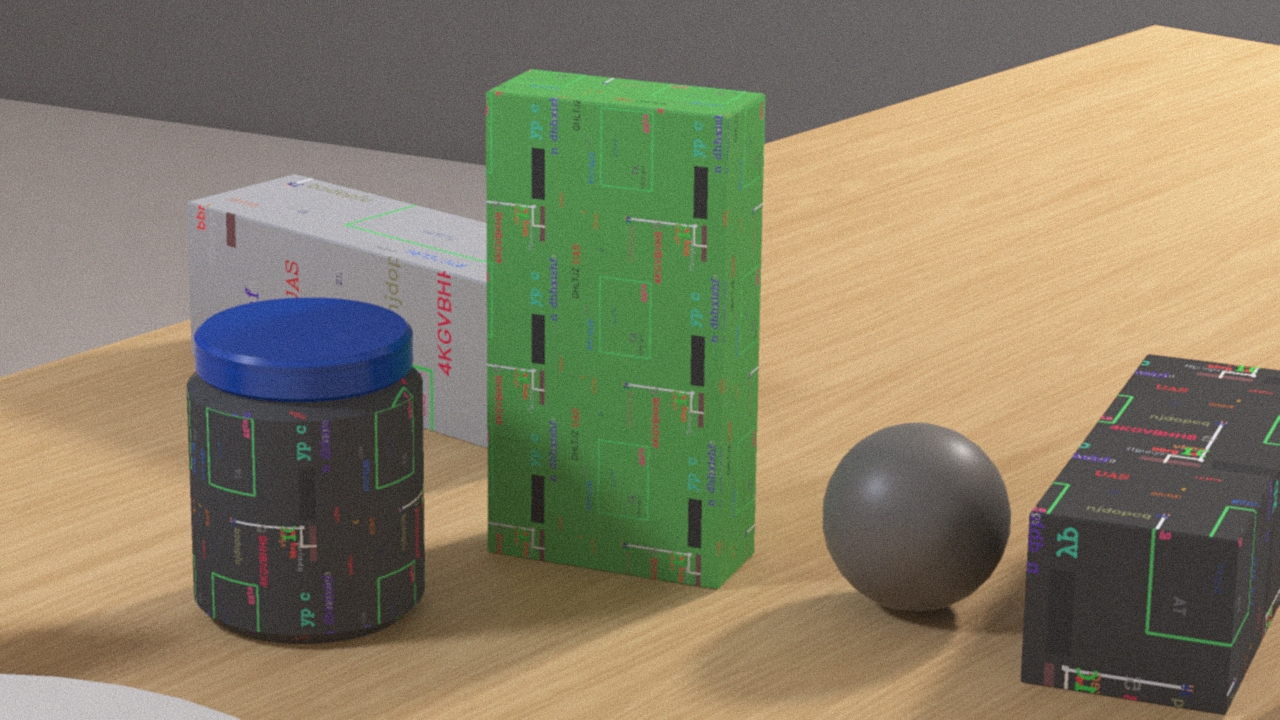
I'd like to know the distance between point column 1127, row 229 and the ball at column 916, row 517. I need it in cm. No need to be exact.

about 55 cm

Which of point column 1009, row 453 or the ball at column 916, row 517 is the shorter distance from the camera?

the ball at column 916, row 517

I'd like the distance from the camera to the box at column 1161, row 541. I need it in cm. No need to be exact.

about 103 cm

